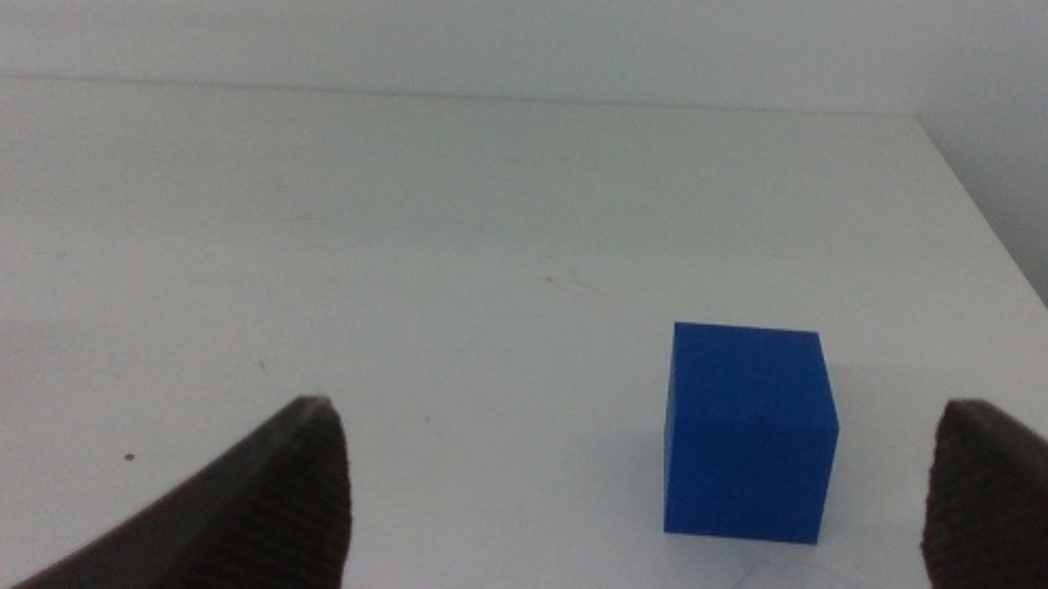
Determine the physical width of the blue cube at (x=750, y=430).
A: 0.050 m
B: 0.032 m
A
